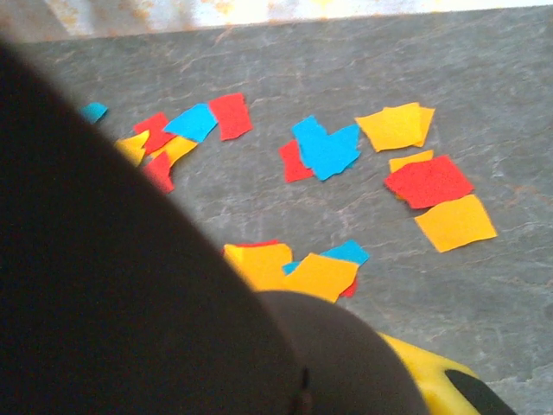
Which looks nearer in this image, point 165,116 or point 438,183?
point 438,183

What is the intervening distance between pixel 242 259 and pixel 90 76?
401 mm

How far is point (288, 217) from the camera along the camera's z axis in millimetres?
319

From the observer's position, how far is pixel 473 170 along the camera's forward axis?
306mm

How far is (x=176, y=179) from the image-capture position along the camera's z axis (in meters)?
0.37

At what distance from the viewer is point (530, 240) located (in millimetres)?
266

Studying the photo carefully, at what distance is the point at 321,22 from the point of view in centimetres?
46.1

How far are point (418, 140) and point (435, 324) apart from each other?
0.17 metres

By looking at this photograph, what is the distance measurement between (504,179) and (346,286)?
17.1 cm

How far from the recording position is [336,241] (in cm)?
29.8

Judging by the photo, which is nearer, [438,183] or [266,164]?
[438,183]

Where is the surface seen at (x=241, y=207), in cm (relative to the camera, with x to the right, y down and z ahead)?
(-3.8, 0.3, 33.4)

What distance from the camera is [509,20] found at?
1.289 feet

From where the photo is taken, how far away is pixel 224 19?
49.7cm

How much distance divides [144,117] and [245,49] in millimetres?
164

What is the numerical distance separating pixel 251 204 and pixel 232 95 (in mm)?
161

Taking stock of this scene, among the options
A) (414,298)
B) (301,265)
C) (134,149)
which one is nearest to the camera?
(414,298)

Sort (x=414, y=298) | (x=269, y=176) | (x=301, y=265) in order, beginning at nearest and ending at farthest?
(x=414, y=298)
(x=301, y=265)
(x=269, y=176)

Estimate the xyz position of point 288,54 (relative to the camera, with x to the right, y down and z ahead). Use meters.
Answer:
(0.011, -0.196, 0.438)

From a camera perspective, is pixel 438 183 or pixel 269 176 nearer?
pixel 438 183

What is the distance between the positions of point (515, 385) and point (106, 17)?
680mm

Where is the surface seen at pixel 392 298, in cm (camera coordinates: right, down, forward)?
(8.9, 7.4, 26.5)

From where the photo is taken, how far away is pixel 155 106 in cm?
43.8
